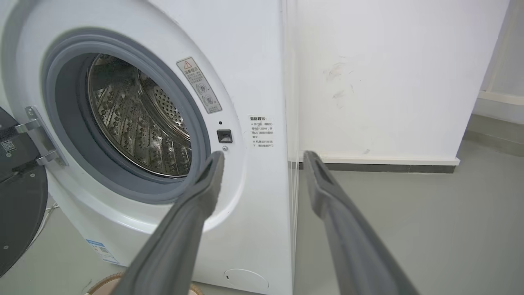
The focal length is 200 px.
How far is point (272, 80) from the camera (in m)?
0.246
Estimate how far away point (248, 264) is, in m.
0.465
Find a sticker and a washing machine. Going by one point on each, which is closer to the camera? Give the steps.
Sticker: pixel (188, 66), depth ≈ 27.9 cm
Washing machine: pixel (90, 96), depth ≈ 45.6 cm
Depths: 27.9 < 45.6
Closer to the camera: sticker
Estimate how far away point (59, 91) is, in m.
0.364
